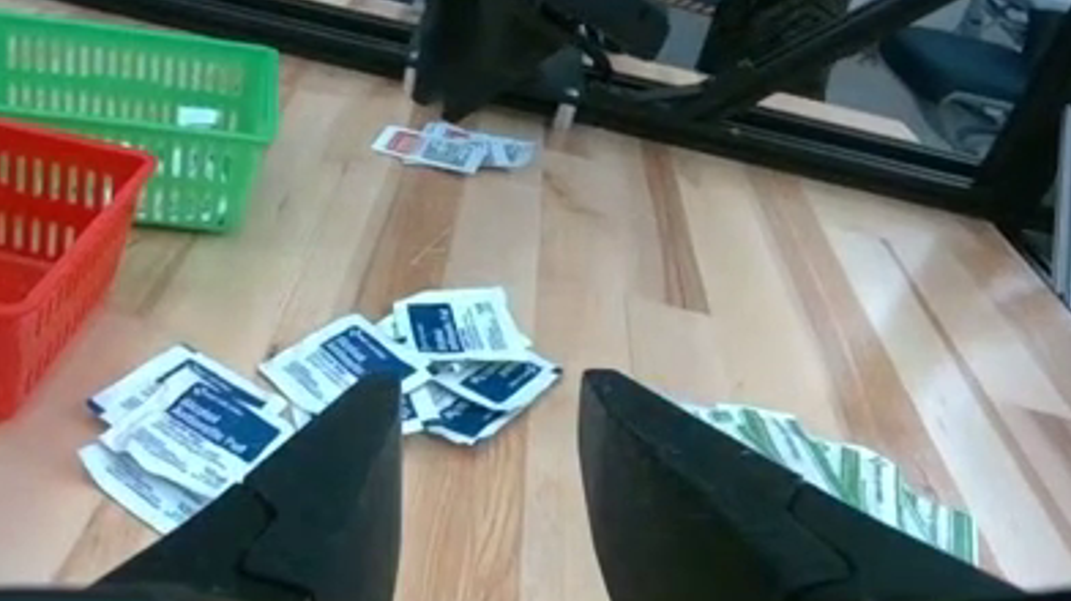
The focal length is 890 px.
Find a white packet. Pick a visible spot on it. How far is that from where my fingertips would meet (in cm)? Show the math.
Where the fingertips would meet: at (498, 417), depth ≈ 11.0 cm
White packet: at (345, 351), depth ≈ 34.8 cm
Ahead = object depth − fingertip depth = 34.8 − 11.0 = 23.8 cm
Right of the fingertips ≈ -3.8 cm
Down from the fingertips ≈ 1.6 cm
Distance = √(ahead² + right² + down²) = √(23.8² + (-3.8)² + 1.6²) = 24.2 cm
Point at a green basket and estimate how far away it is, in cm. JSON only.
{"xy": [157, 91], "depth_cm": 46.8}
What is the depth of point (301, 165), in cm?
48.9
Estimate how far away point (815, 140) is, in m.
0.636
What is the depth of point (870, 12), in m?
0.568
